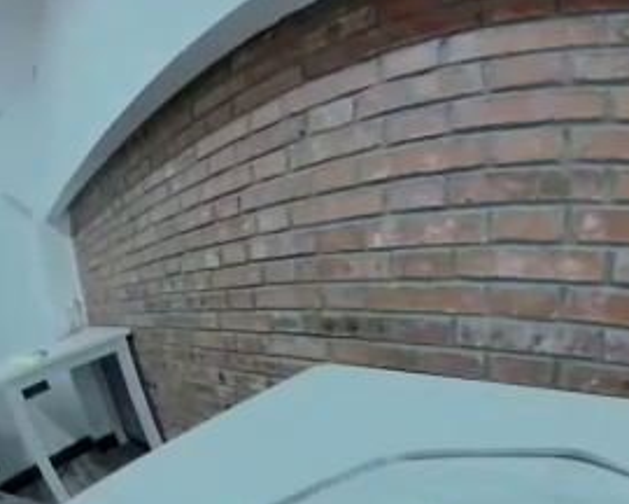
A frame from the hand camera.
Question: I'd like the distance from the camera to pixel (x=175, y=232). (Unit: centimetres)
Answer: 115.5 centimetres.

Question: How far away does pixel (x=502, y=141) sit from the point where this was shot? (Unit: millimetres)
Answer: 494 millimetres.

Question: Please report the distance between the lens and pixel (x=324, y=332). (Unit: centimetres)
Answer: 75.9 centimetres.

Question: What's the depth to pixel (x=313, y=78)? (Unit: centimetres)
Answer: 74.3 centimetres.

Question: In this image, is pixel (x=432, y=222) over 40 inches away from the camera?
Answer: No.

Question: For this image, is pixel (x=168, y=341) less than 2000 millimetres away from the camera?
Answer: Yes.

